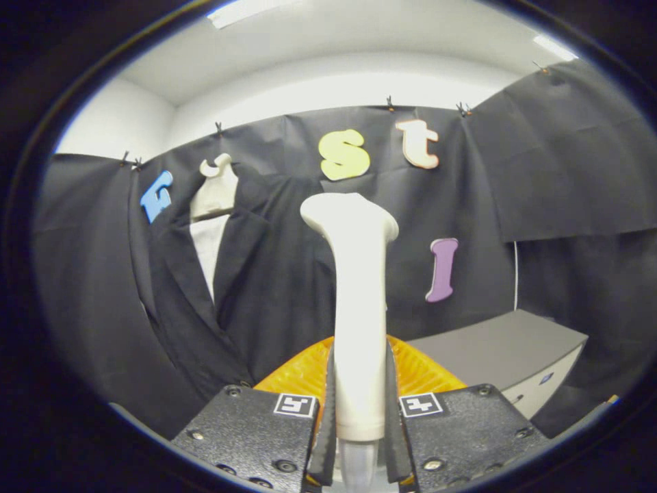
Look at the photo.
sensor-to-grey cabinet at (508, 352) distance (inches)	13.0
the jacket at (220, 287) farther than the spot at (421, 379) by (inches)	10.0
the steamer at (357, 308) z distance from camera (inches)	4.9
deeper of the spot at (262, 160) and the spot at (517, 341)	spot at (262, 160)
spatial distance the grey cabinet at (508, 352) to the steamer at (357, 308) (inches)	19.5
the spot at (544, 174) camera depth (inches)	18.4
